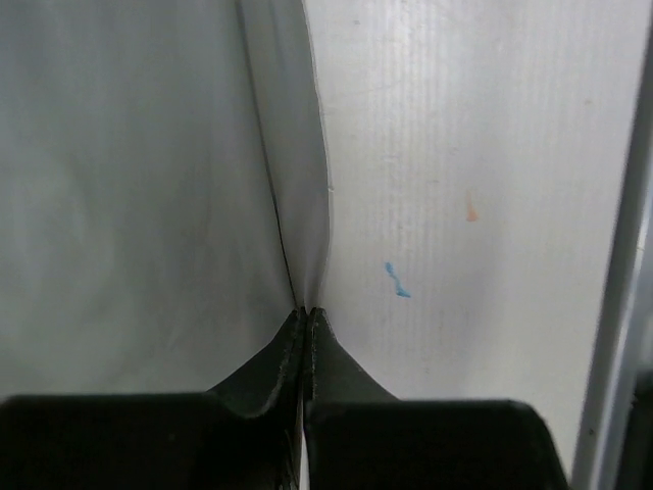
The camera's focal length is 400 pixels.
How far is it from point [341, 234] over to point [622, 460], in cm? Number only.

16.2

How far is it from point [196, 235] over to point [179, 79], in cm? Number only.

5.2

How far is it from point [213, 125] over to point [385, 140], in cm? Number only.

5.8

Quick one: depth of point [213, 125], in cm? Number only.

13.3

From the camera, how far is point [224, 248], in cm? Number only.

14.4

Say the depth of point [196, 235]. Use cm. Number only.

14.2

